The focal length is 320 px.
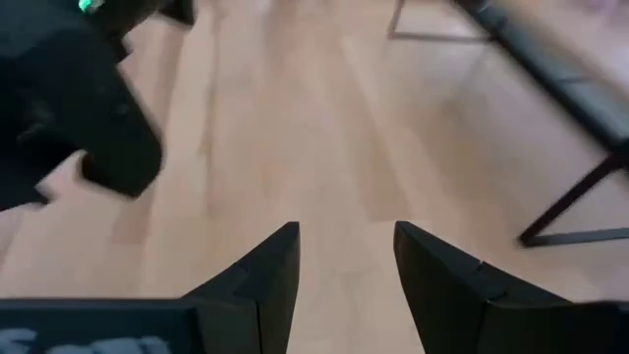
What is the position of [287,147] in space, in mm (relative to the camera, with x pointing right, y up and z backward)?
(-30, 31, -334)

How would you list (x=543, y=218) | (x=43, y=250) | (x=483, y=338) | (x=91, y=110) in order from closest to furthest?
(x=483, y=338) → (x=91, y=110) → (x=43, y=250) → (x=543, y=218)

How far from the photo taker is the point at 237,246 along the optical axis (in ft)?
0.836

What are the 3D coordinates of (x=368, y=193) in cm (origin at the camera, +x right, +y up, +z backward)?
(5.1, -1.5, -30.9)

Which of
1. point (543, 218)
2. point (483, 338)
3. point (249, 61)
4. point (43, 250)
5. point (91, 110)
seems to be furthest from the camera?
point (249, 61)

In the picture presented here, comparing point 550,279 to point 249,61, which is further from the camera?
point 249,61

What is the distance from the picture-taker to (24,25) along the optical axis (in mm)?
70

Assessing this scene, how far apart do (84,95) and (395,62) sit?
468mm

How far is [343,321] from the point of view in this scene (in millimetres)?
228

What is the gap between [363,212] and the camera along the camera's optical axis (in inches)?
11.56

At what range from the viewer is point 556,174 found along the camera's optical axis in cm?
36.6

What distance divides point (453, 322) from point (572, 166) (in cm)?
42.1

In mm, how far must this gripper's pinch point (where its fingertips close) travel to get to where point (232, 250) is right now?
167

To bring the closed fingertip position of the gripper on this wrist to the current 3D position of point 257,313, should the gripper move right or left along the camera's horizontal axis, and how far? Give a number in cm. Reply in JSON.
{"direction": "left", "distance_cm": 2.1}

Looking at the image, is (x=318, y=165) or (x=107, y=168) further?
(x=318, y=165)

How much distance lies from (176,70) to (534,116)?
0.483 meters

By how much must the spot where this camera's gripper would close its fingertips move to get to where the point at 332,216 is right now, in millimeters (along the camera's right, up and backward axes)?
(5, -17, -177)

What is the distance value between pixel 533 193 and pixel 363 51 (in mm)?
305

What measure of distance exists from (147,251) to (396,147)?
0.265 m

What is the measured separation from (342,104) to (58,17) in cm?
33.9

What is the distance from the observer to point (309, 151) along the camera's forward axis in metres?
0.334

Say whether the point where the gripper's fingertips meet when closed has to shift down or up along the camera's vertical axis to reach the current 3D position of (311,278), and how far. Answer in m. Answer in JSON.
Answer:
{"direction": "down", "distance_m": 0.060}

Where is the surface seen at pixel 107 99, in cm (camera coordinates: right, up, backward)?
(-5.5, 2.1, -8.3)

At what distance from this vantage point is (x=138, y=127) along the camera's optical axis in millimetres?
93

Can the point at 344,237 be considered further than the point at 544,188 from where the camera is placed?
No

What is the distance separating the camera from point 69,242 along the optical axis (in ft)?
0.779

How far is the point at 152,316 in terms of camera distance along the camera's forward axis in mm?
34
